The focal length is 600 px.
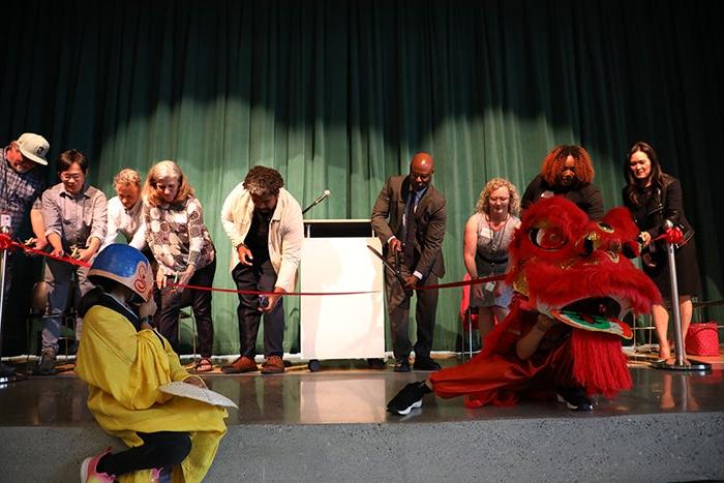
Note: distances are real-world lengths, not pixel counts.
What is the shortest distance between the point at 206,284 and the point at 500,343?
95.9 inches

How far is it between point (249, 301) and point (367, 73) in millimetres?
3080

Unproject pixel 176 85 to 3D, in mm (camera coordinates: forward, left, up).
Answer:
(6188, 1911, 1608)

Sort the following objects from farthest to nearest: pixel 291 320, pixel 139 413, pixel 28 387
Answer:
1. pixel 291 320
2. pixel 28 387
3. pixel 139 413

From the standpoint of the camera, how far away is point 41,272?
5.83 m

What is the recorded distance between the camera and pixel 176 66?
6.20 metres

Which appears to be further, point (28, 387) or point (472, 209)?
point (472, 209)

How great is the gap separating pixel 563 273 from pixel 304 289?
234 centimetres

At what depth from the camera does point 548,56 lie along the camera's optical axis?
6.39 metres

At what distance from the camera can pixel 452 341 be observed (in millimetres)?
5871

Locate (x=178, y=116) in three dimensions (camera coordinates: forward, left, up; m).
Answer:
(6.09, 1.86, 1.27)

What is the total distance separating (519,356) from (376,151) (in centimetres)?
384

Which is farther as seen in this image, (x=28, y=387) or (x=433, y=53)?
(x=433, y=53)

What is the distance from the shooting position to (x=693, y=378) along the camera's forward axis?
131 inches

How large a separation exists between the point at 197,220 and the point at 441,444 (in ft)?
8.50

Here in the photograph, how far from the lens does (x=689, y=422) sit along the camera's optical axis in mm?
2205

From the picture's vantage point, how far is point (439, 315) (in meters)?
5.91

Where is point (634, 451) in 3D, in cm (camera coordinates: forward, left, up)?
(218, -99, -76)

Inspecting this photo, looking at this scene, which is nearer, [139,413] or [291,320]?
[139,413]

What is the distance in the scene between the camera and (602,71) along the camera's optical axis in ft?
20.8

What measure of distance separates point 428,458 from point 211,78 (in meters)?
5.04

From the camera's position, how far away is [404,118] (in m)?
6.07

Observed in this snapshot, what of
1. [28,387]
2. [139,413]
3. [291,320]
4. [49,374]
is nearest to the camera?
[139,413]
